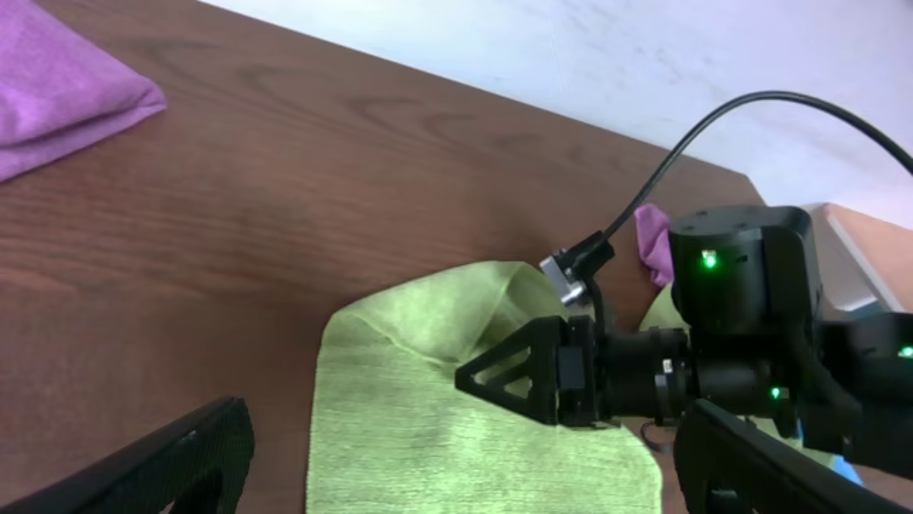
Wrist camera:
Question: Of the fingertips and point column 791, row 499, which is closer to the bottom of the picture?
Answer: Point column 791, row 499 is nearer the bottom of the picture than the fingertips.

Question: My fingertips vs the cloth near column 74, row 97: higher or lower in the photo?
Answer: The fingertips are lower in the photo.

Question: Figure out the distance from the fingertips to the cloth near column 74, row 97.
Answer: The Euclidean distance from the gripper fingertips to the cloth near column 74, row 97 is 35.6 cm.

